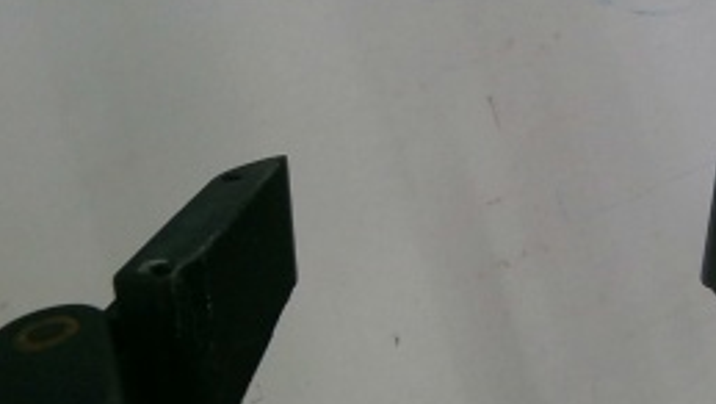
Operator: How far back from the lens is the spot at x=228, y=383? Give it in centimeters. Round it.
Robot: Estimated at 8 centimeters.
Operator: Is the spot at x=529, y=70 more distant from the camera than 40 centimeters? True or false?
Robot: False.
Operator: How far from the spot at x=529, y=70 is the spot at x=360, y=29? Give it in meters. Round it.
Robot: Around 0.08 meters, point to point.
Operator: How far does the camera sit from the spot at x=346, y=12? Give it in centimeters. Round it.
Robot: That's 26 centimeters.
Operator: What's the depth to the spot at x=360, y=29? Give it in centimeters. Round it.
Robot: Looks like 26 centimeters.
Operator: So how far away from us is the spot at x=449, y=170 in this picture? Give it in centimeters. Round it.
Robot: It's about 26 centimeters away.
